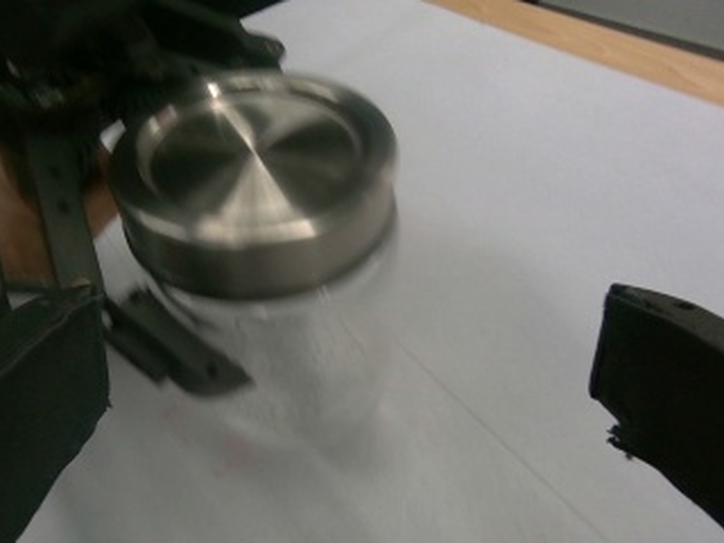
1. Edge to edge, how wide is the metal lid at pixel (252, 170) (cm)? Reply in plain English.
Close to 6.4 cm.
